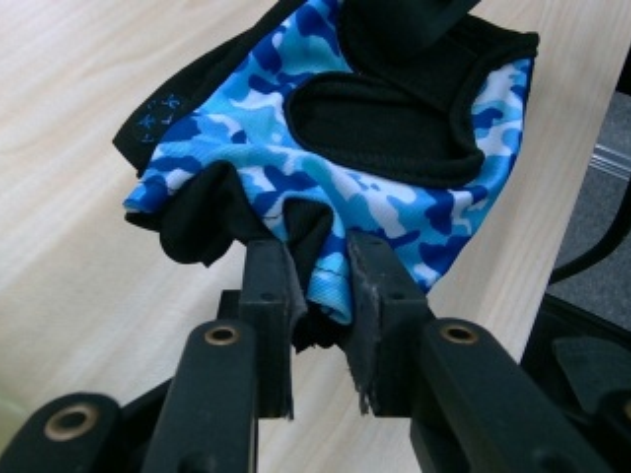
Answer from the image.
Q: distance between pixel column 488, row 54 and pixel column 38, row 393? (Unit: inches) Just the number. 7.1
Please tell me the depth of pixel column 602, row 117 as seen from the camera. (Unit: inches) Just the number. 10.1
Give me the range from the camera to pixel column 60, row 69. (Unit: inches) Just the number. 9.2
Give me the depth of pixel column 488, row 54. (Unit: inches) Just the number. 4.5
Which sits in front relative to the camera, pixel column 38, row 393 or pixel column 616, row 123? pixel column 38, row 393
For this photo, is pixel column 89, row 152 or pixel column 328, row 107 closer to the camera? pixel column 328, row 107
